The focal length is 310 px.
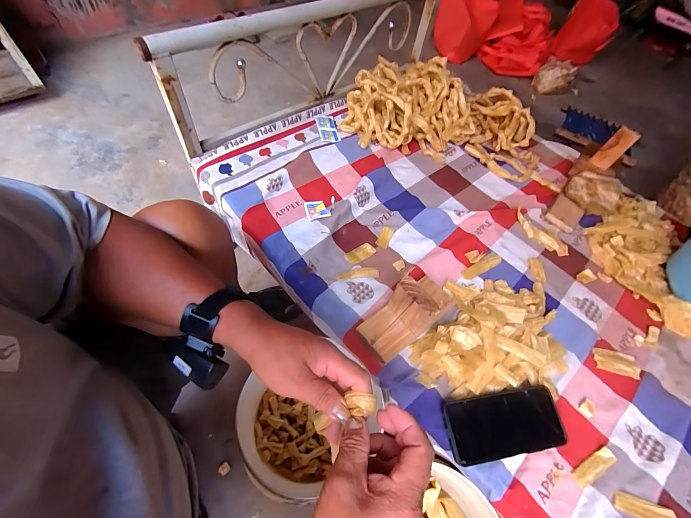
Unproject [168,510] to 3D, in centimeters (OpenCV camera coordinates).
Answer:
(-16.4, 23.3, 28.8)

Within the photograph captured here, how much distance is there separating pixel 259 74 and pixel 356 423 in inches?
58.84

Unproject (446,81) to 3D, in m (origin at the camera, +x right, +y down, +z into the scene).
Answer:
(0.232, -0.408, 0.713)

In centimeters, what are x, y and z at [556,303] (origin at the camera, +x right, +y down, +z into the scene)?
(37.2, 7.8, 54.8)

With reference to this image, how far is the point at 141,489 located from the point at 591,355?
0.622m

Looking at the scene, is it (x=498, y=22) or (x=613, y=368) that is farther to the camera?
(x=498, y=22)

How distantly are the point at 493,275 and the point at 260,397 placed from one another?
1.754ft

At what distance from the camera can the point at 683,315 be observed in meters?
0.534

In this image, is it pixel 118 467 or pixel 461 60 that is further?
pixel 461 60

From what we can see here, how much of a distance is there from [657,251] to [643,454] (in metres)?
0.389

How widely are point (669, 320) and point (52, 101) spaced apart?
6.001 ft

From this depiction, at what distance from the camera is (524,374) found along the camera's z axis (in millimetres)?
462

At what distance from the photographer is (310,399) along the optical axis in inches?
11.27

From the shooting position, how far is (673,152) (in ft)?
4.722

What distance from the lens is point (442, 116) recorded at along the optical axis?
734mm

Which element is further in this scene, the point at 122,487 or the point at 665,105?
the point at 665,105

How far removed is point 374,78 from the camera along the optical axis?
0.758 m

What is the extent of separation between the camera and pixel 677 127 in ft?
5.080

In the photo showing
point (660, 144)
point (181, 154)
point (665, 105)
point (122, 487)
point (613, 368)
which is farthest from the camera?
point (665, 105)

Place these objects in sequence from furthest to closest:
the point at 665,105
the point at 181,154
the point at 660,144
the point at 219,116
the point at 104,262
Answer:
the point at 665,105 > the point at 660,144 > the point at 219,116 > the point at 181,154 > the point at 104,262

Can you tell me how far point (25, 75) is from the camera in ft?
3.432

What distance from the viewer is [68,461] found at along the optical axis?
0.754 feet

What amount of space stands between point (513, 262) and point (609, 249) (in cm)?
19.8
